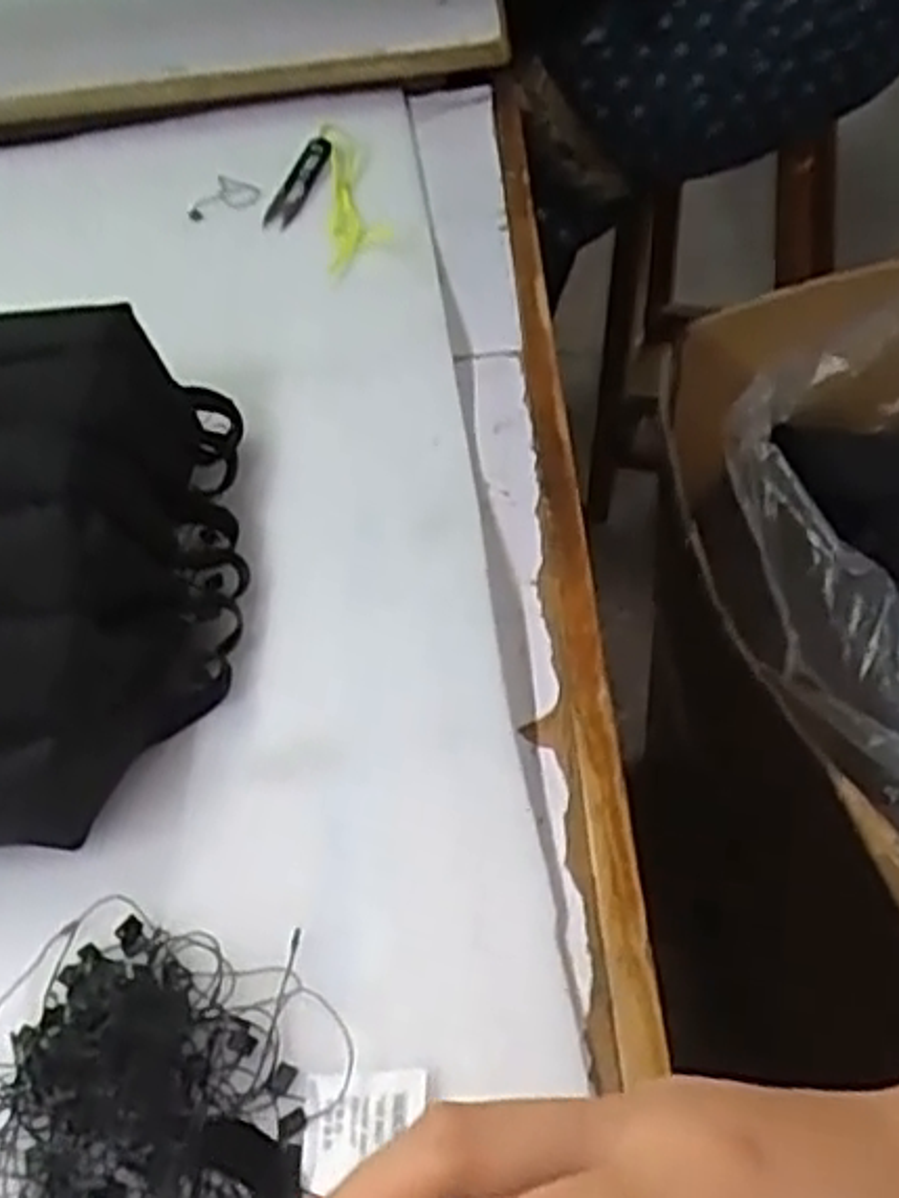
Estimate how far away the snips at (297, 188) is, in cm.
82.1
